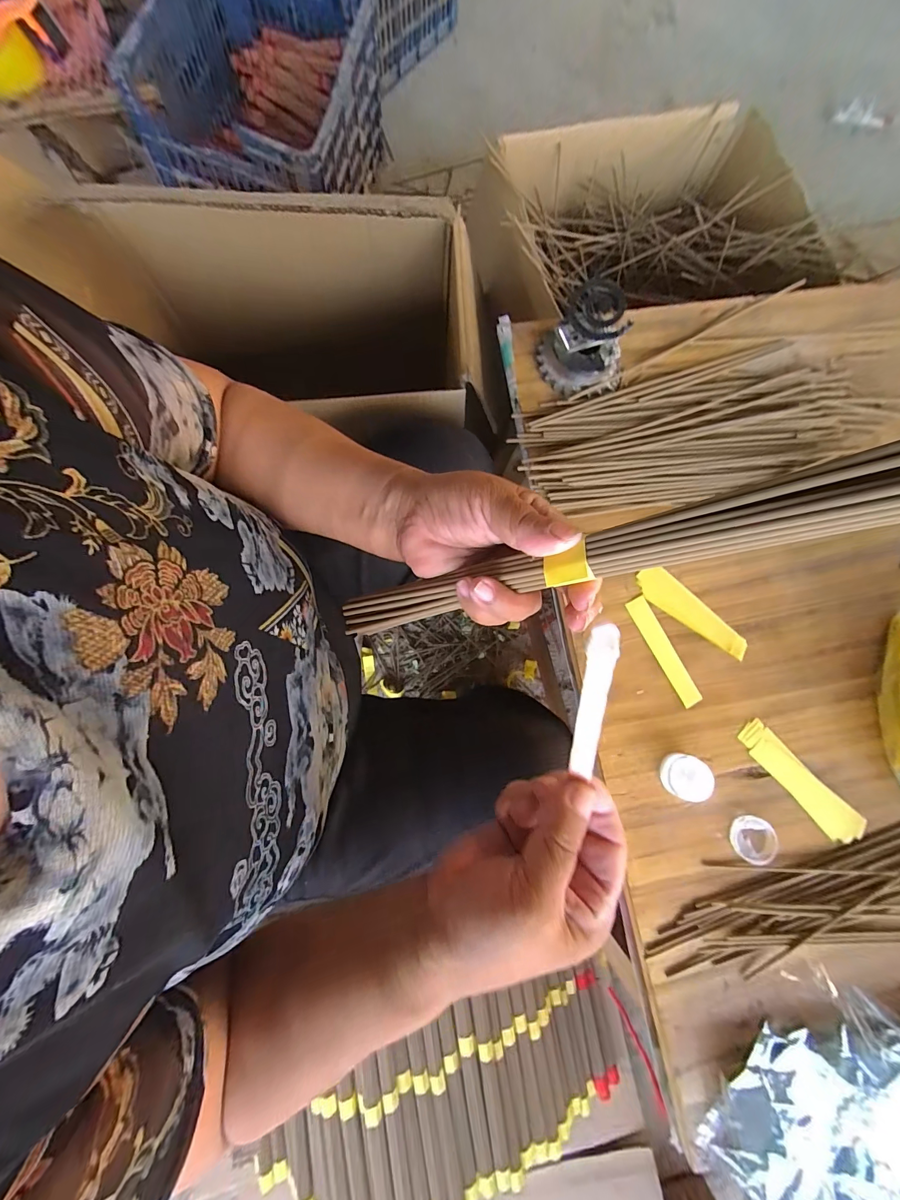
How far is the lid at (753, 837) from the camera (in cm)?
35.0
